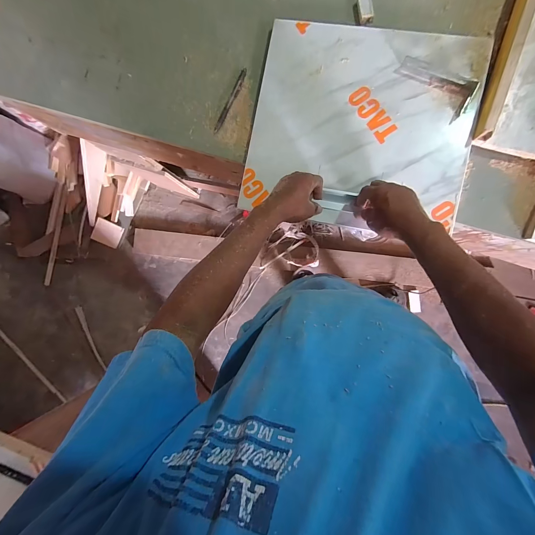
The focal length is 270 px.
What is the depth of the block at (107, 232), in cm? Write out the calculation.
Edge pixels: (93, 227), (122, 239)
Physical size: about 16.5 cm
Size in pixels = sqrt((122 - 93)^2 + (239 - 227)^2) = 31 px
Distance = focal length * physical size / size in pixels = 270 * 16.5 / 31 = 143.7 cm
